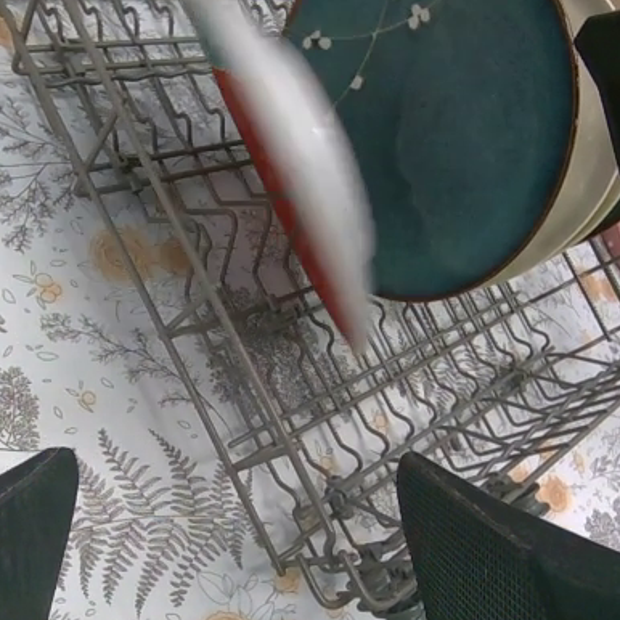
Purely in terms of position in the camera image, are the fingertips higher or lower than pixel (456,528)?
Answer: In the camera image, the fingertips appear higher than pixel (456,528).
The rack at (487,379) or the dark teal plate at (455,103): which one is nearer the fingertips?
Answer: The nearer one: the dark teal plate.
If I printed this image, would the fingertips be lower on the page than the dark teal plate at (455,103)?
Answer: Yes.
